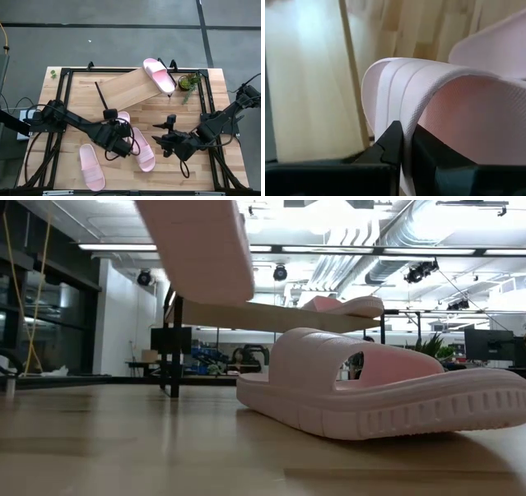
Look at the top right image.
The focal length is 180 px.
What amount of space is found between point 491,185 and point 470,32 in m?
0.30

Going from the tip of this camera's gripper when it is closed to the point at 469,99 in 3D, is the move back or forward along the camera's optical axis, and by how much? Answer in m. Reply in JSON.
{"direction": "forward", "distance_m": 0.026}

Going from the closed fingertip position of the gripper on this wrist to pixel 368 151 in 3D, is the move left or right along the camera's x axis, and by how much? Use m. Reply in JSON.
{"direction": "left", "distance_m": 0.018}

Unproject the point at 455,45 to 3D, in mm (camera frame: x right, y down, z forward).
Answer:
(99, -88, 296)

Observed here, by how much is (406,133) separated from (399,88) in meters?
0.04

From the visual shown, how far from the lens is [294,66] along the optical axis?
0.930 feet

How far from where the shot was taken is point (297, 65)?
0.921ft

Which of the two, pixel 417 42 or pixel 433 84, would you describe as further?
pixel 417 42

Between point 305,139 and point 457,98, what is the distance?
24.3cm

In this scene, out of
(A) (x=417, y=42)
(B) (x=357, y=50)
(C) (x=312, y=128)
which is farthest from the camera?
(B) (x=357, y=50)

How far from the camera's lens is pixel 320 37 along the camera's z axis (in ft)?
0.83

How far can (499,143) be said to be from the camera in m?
0.14

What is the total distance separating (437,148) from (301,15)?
302 mm

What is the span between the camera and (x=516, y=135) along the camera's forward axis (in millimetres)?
130

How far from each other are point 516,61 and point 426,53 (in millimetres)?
142

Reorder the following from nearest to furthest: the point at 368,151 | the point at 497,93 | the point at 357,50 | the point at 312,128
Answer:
1. the point at 368,151
2. the point at 497,93
3. the point at 312,128
4. the point at 357,50

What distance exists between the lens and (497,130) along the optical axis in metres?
0.14

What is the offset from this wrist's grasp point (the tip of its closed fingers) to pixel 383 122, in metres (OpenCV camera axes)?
(-0.017, 0.000, 0.032)

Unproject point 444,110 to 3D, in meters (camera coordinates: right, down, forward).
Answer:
(0.039, 0.010, 0.141)

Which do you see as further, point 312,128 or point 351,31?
point 351,31

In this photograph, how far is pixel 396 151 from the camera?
68 mm

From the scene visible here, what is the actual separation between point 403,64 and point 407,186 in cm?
8.5

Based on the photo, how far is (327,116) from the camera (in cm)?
25.0

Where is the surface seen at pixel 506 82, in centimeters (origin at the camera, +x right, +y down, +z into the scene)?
(7.7, -1.0, 12.3)

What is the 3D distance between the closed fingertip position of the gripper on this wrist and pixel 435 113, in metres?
0.04

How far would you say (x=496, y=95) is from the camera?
0.423ft
